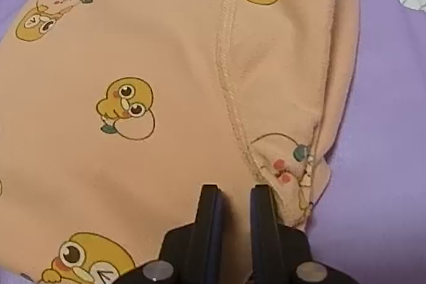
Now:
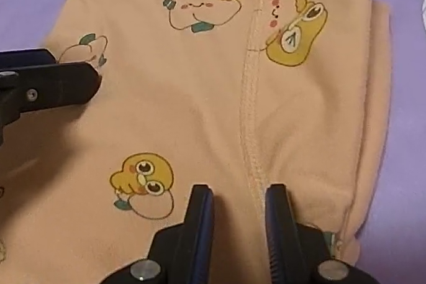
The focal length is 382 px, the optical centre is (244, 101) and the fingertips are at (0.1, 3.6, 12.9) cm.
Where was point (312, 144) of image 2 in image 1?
[284, 66]
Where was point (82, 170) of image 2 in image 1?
[70, 102]
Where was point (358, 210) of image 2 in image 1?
[327, 131]
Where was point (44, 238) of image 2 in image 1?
[38, 170]
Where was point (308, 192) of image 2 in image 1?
[279, 108]
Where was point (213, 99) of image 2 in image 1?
[192, 31]
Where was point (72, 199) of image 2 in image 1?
[62, 130]
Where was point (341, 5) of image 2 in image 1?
out of view
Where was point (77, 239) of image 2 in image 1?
[68, 167]
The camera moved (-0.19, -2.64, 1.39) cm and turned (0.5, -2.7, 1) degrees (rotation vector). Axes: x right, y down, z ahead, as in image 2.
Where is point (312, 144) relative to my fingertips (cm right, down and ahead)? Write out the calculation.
Match in image 1: (284, 66)
Lens distortion: small
Without the rotation = (284, 66) rotated by (-0.5, 2.7, -1) degrees = (302, 68)
Shift in y = 68 - 144 = -76 px
Pixels from centre = 68 - 101 = -33 px
Depth = (focal length * move down - pixels from centre * move ahead) / shift = (382 * (-2.64) - (-33) * 1.39) / (-76) = (-1008.48 - (-45.87)) / (-76) = -962.61 / (-76) = 12.7 cm
Right of the camera = (x - centre x) * depth / focal length = (312 - 244) * 12.7 / 382 = 2.3 cm
Down from the camera = (y - centre y) * depth / focal length = (144 - 101) * 12.7 / 382 = 1.4 cm
Offset = (right, down, depth) - fingertips = (2.3, 1.4, 12.7) - (0.1, 3.6, 12.9) = (2.2, -2.2, -0.2) cm
Is that point where the fingertips would close? no
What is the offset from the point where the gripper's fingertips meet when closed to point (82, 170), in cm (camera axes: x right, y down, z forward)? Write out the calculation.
Match in image 1: (70, 102)
Lens distortion: too large to triangulate
Depth by eye ≈ 13.9 cm
Right of the camera ≈ -6.4 cm
Down from the camera ≈ 2.7 cm
Offset = (right, down, depth) - fingertips = (-6.4, 2.7, 13.9) - (0.1, 3.6, 12.9) = (-6.5, -0.9, 1.0) cm
Is that point where the fingertips would close? no
